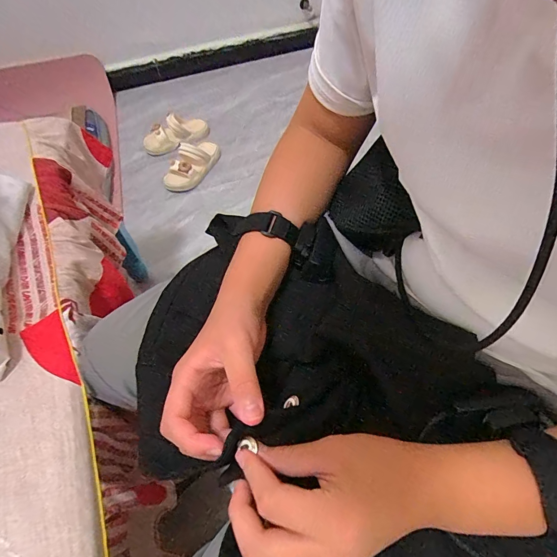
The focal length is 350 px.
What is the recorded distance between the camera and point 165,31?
1489mm

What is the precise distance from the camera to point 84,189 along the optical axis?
2.014ft

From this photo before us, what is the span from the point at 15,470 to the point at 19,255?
0.268 m

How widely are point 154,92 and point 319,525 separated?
63.25 inches

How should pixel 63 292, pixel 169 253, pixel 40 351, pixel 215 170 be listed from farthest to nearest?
pixel 215 170 > pixel 169 253 > pixel 63 292 > pixel 40 351

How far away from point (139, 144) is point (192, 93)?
35.5cm

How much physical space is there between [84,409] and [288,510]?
28.9cm

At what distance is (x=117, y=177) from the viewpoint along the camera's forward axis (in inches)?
48.99

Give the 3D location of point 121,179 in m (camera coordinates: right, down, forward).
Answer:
(-0.555, -0.351, 1.250)

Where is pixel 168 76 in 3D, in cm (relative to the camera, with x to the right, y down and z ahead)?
(-45.4, -83.9, 146.6)

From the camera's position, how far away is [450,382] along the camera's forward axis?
294mm

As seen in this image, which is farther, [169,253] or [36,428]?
[169,253]

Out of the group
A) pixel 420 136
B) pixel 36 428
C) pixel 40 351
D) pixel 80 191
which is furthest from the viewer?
pixel 80 191

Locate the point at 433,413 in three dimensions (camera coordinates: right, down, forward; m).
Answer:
(0.128, 0.111, 0.292)

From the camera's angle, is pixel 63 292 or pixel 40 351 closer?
pixel 40 351

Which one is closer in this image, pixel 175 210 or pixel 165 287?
pixel 165 287

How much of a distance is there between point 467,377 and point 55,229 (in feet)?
1.741

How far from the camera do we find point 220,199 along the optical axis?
1218 millimetres

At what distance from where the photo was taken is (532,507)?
22.1 centimetres

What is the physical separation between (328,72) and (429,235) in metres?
0.176

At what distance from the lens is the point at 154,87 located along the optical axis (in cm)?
144.3

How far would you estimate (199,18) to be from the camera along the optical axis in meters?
1.518

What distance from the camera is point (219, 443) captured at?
25.8 centimetres
